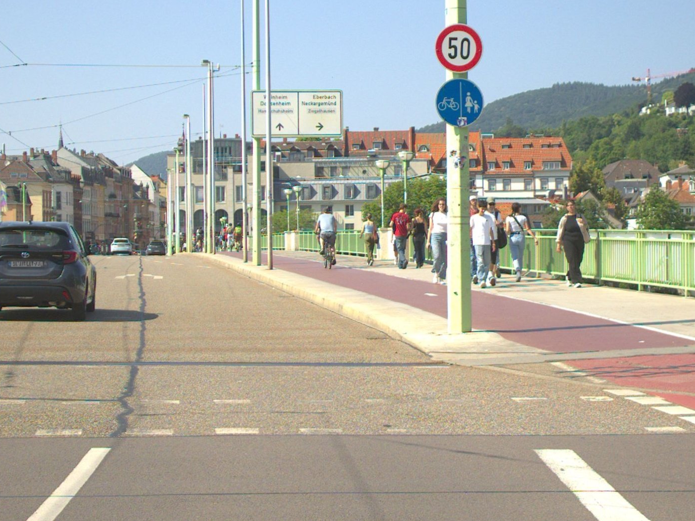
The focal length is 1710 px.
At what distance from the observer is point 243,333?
21.6 m

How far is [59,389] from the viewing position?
1470 centimetres

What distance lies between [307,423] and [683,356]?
6.20 m

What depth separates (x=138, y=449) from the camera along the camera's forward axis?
11.2 meters

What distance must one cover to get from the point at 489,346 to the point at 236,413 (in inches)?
258

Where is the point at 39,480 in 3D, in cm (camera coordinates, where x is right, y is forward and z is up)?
(-177, 981, -126)

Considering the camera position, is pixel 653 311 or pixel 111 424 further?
pixel 653 311

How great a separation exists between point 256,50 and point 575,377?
47623mm

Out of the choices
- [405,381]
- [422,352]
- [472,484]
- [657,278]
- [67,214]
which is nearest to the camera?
[472,484]

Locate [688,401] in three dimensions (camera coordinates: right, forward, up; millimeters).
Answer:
(2830, 14160, -1164)

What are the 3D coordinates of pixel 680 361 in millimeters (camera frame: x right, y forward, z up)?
(3345, 17167, -1012)

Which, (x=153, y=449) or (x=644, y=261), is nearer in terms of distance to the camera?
(x=153, y=449)

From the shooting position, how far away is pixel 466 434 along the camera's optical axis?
39.6 feet

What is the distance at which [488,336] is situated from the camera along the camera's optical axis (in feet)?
66.1

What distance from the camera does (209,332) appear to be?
21540mm

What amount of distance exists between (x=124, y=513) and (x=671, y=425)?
5293mm

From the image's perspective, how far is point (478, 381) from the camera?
619 inches

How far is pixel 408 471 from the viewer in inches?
404

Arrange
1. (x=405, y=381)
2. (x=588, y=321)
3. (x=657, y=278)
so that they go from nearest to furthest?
(x=405, y=381) < (x=588, y=321) < (x=657, y=278)

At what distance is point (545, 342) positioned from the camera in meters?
19.6

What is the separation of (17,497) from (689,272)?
64.7 feet

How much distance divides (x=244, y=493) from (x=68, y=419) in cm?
349
